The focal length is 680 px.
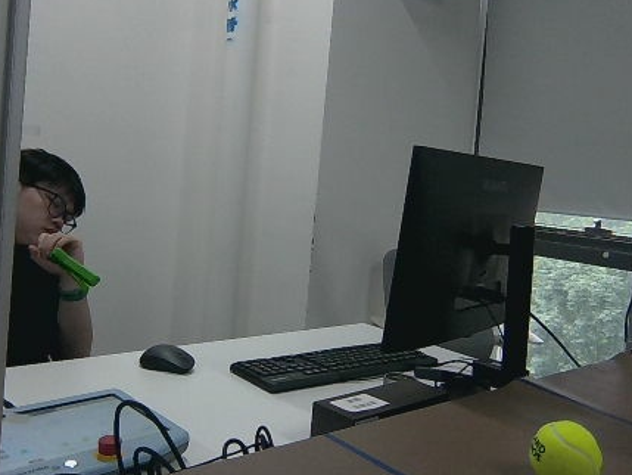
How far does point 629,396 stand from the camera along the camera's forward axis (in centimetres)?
105.4

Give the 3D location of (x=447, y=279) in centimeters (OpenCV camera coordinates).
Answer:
(21.3, 6.8, 113.3)

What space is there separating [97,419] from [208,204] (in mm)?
1829

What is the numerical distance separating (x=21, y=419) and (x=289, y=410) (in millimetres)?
417

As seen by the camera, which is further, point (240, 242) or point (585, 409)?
point (240, 242)

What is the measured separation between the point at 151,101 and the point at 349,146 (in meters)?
0.815

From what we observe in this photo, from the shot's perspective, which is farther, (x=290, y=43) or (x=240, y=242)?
(x=240, y=242)

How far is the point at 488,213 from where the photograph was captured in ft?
3.984

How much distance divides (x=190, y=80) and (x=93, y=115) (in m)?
0.446

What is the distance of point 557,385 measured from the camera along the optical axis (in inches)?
42.04

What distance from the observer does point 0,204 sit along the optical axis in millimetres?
499

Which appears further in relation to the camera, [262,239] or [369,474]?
[262,239]

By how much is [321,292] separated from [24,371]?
1431 millimetres

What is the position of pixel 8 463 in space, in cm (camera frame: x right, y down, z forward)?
(-36.3, 26.7, 80.8)

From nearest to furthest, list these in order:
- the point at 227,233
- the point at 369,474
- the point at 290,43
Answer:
the point at 369,474, the point at 290,43, the point at 227,233

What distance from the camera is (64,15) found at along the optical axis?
2388 millimetres

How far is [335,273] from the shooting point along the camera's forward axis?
257.3 cm

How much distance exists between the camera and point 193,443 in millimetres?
979

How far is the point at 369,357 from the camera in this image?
1458 millimetres

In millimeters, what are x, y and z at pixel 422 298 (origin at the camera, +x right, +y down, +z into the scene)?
(164, 94, 1080)

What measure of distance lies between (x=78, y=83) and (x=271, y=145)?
751 millimetres

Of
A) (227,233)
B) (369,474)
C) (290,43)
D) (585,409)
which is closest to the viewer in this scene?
(369,474)

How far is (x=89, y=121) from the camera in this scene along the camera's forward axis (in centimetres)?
250.8
